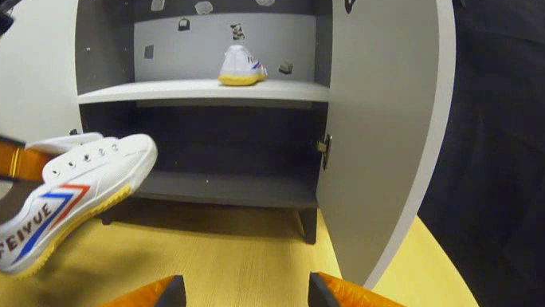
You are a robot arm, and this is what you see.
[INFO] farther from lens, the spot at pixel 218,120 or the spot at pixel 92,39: The spot at pixel 218,120.
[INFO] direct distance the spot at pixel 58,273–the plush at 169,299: Not in this picture.
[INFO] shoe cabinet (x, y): 219,92
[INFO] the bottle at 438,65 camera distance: No bottle visible.
